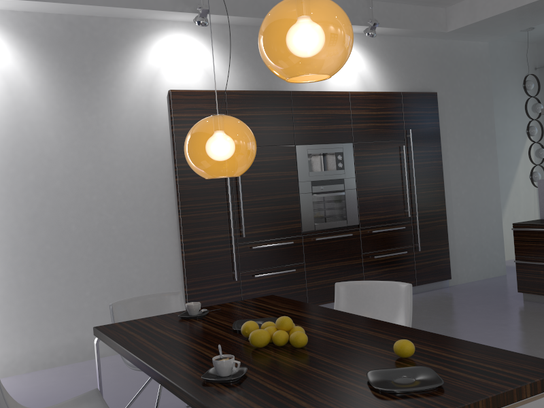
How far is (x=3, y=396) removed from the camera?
2366mm

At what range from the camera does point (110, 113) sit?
569 cm

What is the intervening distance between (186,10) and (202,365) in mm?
4243

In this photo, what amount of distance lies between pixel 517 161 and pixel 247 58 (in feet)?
18.0

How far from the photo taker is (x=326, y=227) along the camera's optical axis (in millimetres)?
6823

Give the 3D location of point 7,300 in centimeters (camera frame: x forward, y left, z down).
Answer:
(522, 230, 84)

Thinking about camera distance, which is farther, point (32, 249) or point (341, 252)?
point (341, 252)

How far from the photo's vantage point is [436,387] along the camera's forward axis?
6.33ft

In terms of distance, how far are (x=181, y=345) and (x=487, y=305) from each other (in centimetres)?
474

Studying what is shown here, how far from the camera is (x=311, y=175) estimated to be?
6740 mm

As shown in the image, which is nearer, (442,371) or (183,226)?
(442,371)

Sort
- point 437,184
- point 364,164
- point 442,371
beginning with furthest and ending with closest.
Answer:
point 437,184
point 364,164
point 442,371

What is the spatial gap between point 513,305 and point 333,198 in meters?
2.22

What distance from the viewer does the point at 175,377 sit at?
2.25 meters

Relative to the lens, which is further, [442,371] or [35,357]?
[35,357]

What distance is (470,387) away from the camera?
75.4 inches

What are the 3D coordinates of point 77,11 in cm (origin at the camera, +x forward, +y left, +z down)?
(544, 178, -176)

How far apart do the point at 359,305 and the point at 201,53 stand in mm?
3402

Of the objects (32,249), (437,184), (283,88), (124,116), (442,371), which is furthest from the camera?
(437,184)

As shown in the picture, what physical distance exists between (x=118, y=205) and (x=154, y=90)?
1189 millimetres

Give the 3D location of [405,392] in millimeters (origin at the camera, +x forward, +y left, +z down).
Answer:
(1916, -420, 593)

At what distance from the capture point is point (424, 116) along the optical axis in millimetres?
7595

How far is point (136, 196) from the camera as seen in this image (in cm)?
580
